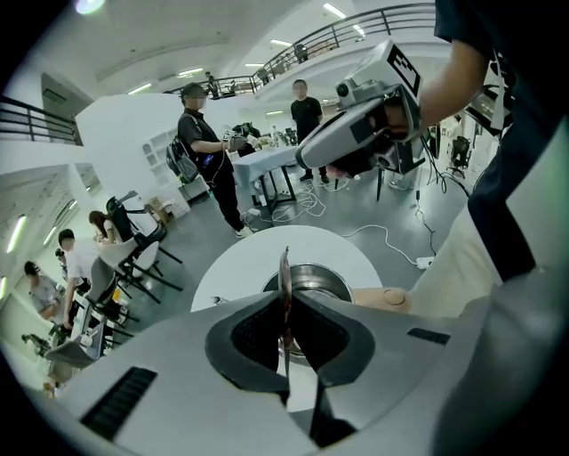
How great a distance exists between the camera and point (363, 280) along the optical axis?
312mm

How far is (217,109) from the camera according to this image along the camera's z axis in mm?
3152

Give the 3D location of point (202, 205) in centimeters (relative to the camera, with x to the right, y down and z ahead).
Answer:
(-202.1, -48.0, 299.5)

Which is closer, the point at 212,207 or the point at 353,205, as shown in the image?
the point at 353,205

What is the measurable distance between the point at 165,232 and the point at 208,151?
2.495m

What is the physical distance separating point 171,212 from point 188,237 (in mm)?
1813

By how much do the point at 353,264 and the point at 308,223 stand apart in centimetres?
129.4

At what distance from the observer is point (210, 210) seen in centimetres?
261.2

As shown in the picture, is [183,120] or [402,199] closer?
[183,120]

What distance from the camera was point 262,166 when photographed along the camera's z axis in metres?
1.419

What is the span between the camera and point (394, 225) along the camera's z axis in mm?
1228

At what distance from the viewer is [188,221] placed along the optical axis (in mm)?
2508

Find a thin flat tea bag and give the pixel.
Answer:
(283, 266)

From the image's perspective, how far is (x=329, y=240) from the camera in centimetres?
44.2

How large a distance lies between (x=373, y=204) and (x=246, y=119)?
22.818 feet

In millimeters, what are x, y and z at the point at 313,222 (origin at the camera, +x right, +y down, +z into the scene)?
(354, -32, 1630)

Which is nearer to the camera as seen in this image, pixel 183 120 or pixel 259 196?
pixel 183 120

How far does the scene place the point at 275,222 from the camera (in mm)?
1826
